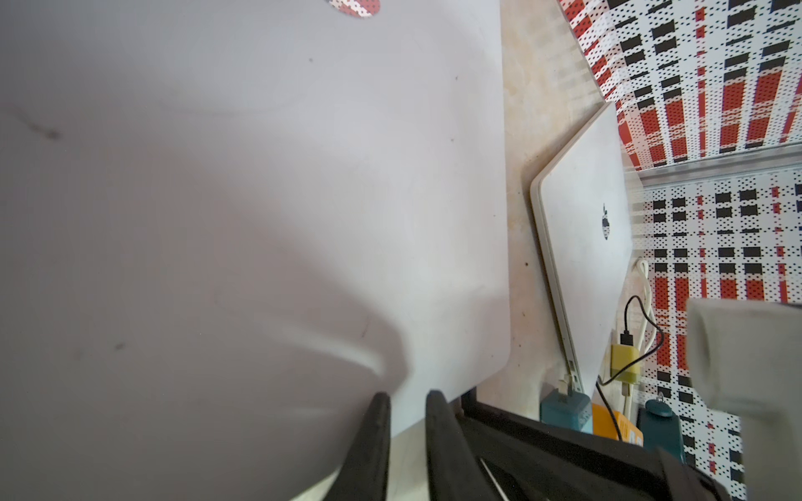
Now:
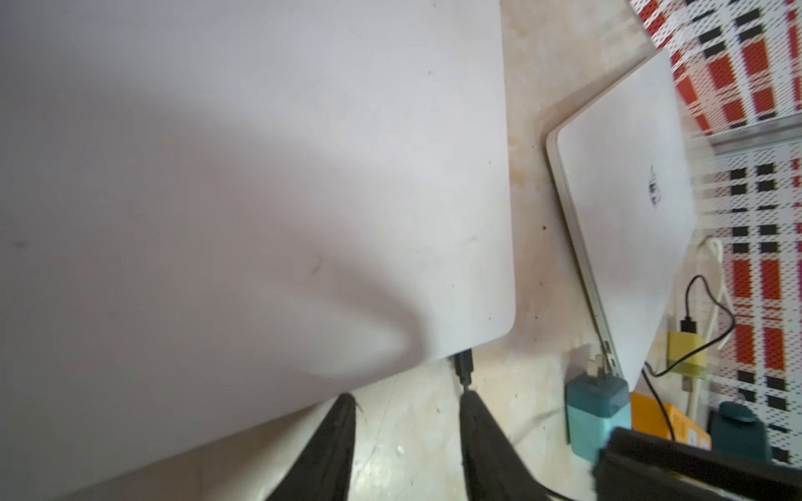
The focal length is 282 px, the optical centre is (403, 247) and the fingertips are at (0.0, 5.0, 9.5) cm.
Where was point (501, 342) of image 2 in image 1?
[496, 373]
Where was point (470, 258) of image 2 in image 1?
[478, 304]
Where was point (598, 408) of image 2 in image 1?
[568, 423]
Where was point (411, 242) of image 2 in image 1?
[435, 295]
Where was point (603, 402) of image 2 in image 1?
[573, 418]
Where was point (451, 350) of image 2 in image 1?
[464, 388]
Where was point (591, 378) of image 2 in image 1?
[561, 396]
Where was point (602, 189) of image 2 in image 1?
[570, 229]
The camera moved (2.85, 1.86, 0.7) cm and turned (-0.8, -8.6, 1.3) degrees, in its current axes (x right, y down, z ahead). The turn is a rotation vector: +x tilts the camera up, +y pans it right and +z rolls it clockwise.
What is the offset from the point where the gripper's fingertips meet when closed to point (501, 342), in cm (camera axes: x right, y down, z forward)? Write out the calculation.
Same point in image 1: (496, 373)
Lens distortion: small
Without the rotation = (496, 373) rotated by (0.8, 8.6, -1.3) degrees = (548, 374)
Shift in x = 548 − 501 = 47 px
Pixels from centre = 548 − 403 = 145 px
Depth = (focal length × move right − pixels from centre × move ahead) / shift = (282 × 2.85 − 145 × 0.7) / 47 = (803.7 − 101.5) / 47 = 702.2 / 47 = 14.9 cm
Right of the camera ≈ 5.1 cm
Down from the camera ≈ 4.7 cm
From the fingertips = (right, down, depth) − fingertips = (5.1, 4.7, 14.9) − (0.0, 5.0, 9.5) = (5.1, -0.3, 5.4) cm
Is that point where the fingertips would close? no
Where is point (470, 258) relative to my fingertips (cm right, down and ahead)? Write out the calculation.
Same point in image 1: (478, 304)
Lens distortion: small
Without the rotation = (478, 304) rotated by (0.8, 8.6, -1.3) degrees = (527, 301)
Shift in x = 527 − 470 = 57 px
Pixels from centre = 527 − 403 = 124 px
Depth = (focal length × move right − pixels from centre × move ahead) / shift = (282 × 2.85 − 124 × 0.7) / 57 = (803.7 − 86.8) / 57 = 716.9 / 57 = 12.6 cm
Right of the camera = (x − centre x) × depth / focal length = (470 − 403) × 12.6 / 282 = 3.0 cm
Down from the camera = (y − centre y) × depth / focal length = (258 − 247) × 12.6 / 282 = 0.5 cm
From the fingertips = (right, down, depth) − fingertips = (3.0, 0.5, 12.6) − (0.0, 5.0, 9.5) = (3.0, -4.5, 3.1) cm
Is that point where the fingertips would close? no
